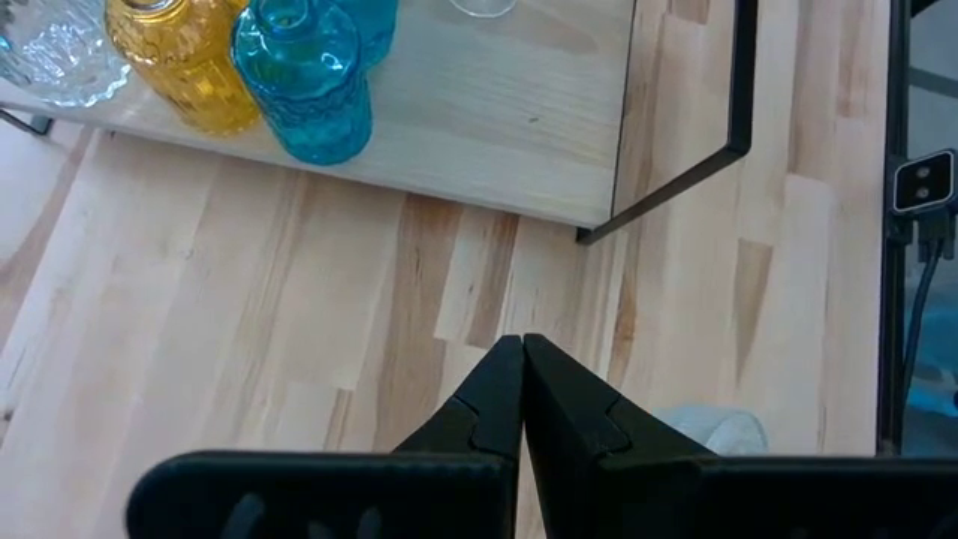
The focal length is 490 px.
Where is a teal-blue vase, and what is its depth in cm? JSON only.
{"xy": [297, 57], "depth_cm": 22.4}
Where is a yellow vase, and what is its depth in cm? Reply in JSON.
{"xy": [168, 35], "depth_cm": 22.5}
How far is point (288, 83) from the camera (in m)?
0.230
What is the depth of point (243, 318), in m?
0.333
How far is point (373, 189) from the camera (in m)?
0.361
